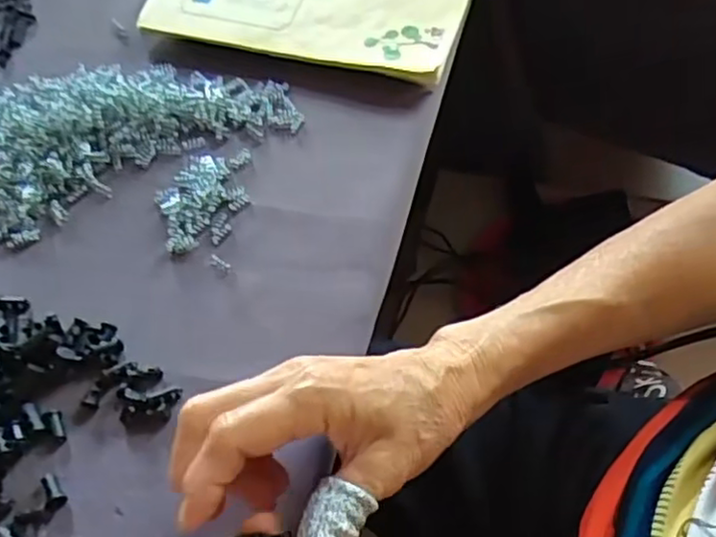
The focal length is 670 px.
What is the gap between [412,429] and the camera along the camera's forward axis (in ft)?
0.890

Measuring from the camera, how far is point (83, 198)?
1.482ft

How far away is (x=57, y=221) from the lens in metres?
0.445

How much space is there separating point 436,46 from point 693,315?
24.0 cm

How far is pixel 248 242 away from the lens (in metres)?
0.416

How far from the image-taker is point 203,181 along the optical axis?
17.11 inches

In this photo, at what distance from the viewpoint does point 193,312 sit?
1.286ft

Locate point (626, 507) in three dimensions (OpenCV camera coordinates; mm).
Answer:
(138, 123, 310)

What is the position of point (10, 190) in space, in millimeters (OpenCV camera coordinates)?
(-197, -39, 450)

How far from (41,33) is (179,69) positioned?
0.114 meters

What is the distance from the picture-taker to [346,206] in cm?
41.4

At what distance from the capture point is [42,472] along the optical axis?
35.4 cm

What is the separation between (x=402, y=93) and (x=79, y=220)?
21.1 centimetres

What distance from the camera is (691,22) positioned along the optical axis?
20.83 inches

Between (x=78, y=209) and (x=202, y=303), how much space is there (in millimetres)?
108

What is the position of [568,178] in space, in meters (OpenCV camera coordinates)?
(0.267, -0.107, 0.827)
